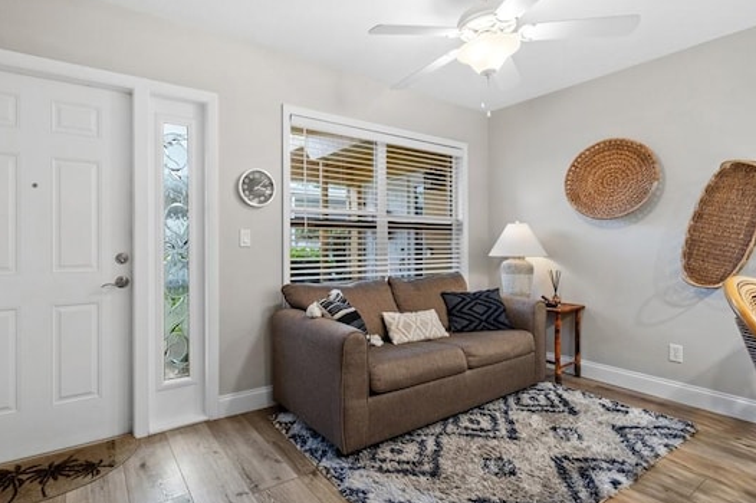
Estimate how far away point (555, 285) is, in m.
3.479
